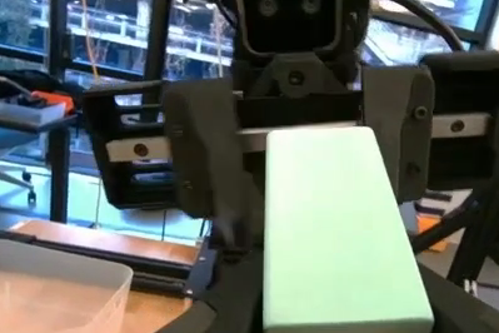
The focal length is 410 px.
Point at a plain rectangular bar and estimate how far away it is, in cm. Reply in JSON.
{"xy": [338, 258], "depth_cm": 8.5}
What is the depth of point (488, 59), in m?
0.175
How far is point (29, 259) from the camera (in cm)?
56.3
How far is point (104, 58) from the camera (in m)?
3.091
